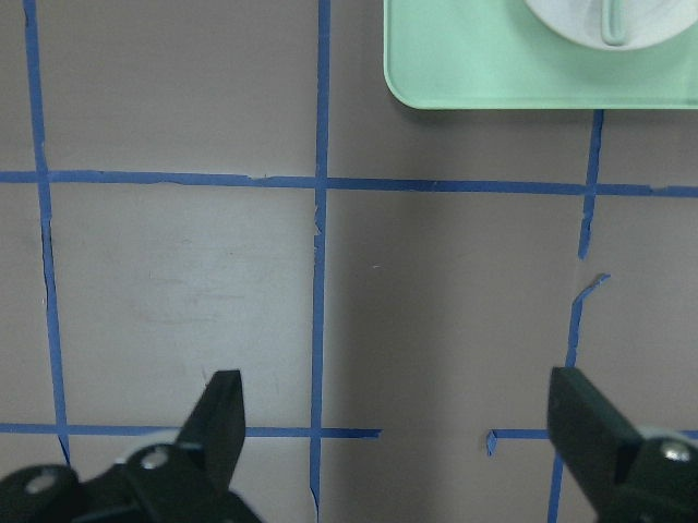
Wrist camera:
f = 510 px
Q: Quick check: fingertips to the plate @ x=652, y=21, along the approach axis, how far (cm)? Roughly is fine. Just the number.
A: 30
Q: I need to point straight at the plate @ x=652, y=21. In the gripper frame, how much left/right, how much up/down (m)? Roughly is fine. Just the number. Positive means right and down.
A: (0.22, -0.18)
